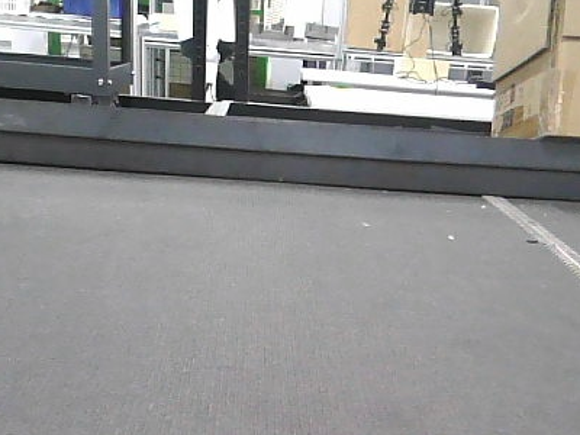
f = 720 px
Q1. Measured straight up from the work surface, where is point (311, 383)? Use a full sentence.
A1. Measured up from the work surface, point (311, 383) is at 0.0 centimetres.

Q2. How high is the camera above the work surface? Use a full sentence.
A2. The camera is 22.9 centimetres above the work surface.

